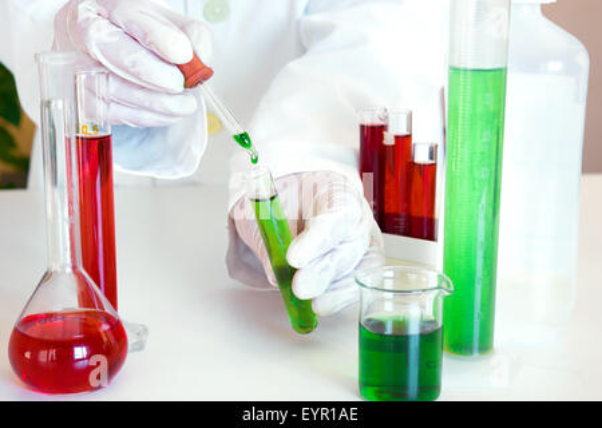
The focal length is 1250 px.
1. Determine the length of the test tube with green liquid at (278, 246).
Approximately 5.0 in.
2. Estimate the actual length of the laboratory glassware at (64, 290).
Approximately 8.9 in.
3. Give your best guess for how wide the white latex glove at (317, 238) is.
Approximately 3.7 in.
